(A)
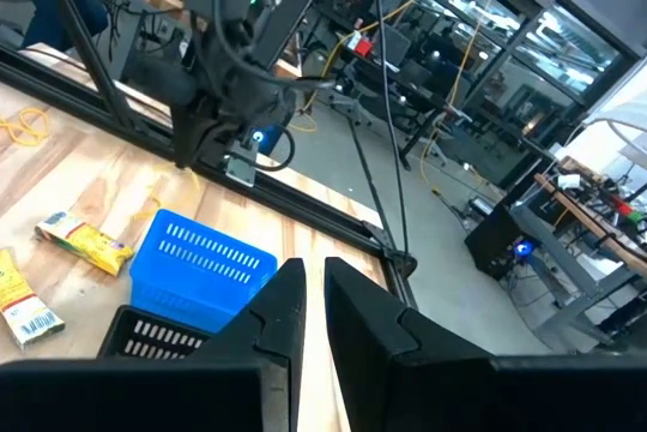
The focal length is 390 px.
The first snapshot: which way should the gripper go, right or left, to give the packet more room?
right
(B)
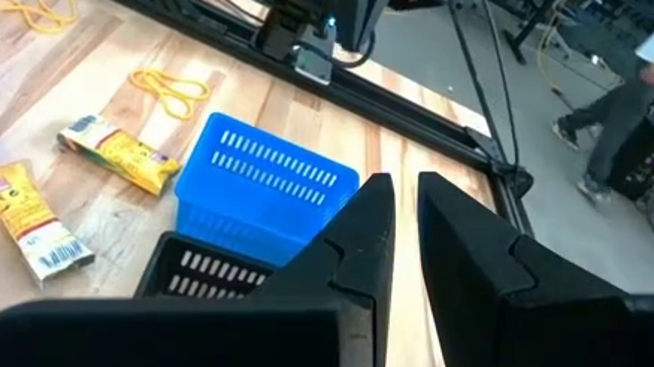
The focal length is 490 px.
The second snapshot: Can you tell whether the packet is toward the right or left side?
left
